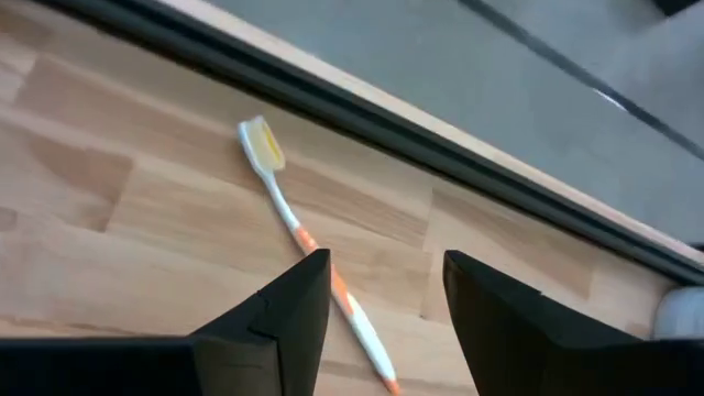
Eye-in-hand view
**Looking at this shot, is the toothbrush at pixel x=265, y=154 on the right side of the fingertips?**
Nope

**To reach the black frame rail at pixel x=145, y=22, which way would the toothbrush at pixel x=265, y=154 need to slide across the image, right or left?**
Left

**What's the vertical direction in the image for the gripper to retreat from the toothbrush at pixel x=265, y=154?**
Down

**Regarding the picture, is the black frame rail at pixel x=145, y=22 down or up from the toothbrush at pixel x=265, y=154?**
Up

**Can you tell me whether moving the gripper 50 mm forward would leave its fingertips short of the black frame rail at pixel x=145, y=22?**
Yep

